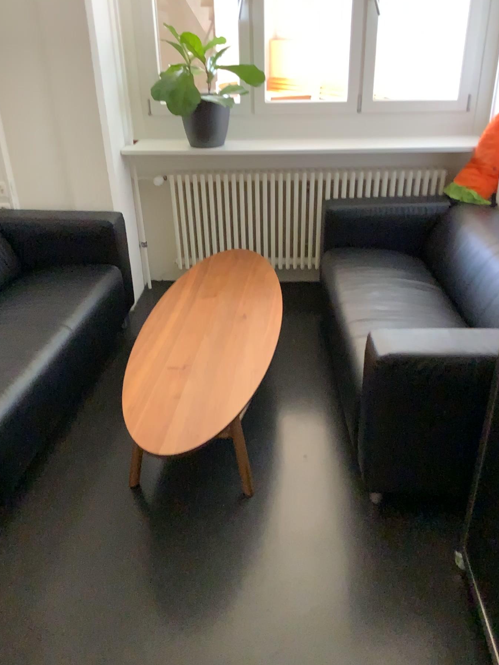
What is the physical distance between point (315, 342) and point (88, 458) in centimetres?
140

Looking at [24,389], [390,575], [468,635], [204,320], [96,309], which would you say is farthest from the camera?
[96,309]

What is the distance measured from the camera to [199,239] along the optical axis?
12.0 feet

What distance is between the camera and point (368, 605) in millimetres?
1726

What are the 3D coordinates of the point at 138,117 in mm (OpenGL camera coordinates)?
(-660, 1275, -3480)

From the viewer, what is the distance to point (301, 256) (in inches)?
144

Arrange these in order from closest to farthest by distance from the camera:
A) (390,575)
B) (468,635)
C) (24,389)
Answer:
(468,635), (390,575), (24,389)

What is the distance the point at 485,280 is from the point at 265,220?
1568mm

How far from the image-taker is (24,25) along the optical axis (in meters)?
2.87

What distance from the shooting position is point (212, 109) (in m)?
3.25

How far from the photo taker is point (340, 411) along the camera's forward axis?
2.57m

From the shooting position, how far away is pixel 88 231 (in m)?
3.03

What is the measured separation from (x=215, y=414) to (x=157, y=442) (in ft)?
0.73

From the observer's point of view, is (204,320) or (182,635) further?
(204,320)

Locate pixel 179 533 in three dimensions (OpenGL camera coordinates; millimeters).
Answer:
(-236, -679, -1986)

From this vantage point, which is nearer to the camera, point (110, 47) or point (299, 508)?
point (299, 508)

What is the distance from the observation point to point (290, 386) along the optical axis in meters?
2.79

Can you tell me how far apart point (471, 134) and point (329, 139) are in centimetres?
83

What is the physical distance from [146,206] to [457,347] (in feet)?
7.62

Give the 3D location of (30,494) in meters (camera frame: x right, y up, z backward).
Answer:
(-0.81, -0.60, -2.16)

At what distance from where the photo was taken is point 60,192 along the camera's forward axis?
3252mm

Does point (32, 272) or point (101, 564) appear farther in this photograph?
point (32, 272)

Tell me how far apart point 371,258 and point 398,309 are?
0.71 meters
